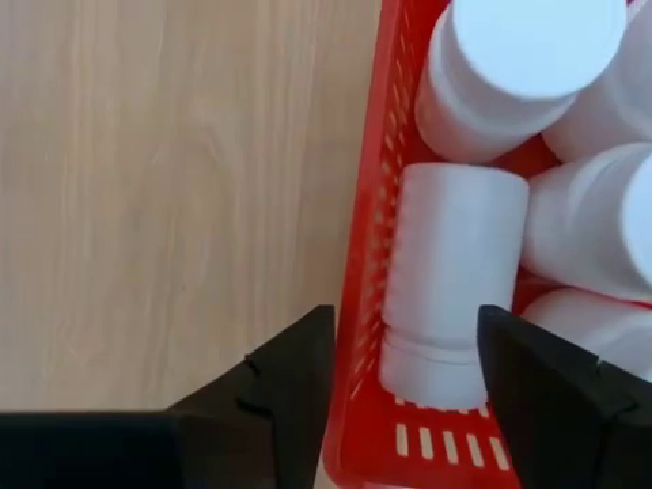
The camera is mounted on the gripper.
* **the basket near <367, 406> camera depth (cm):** 13
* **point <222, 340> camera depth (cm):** 17
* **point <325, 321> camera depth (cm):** 9
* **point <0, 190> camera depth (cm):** 18
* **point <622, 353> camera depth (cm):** 10
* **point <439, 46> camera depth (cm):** 10
